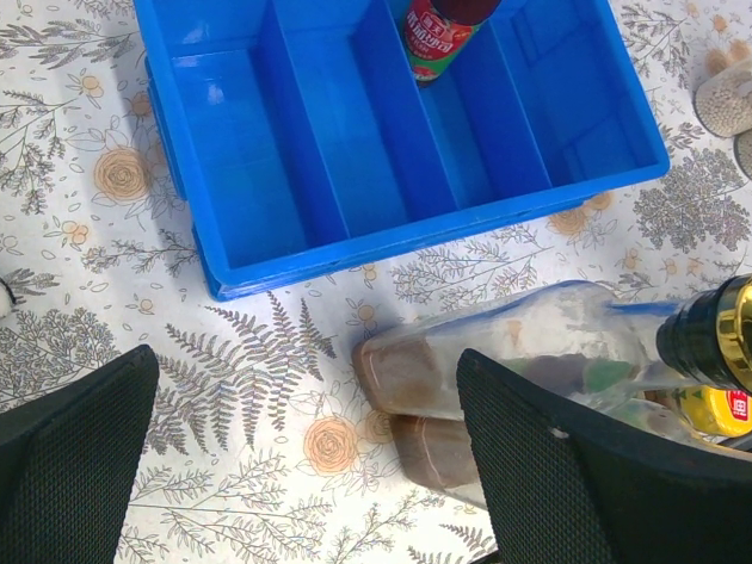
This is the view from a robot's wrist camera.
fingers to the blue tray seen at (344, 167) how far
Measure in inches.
10.7
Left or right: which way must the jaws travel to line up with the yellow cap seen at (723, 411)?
right
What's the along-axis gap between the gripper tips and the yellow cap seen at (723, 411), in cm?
1.8
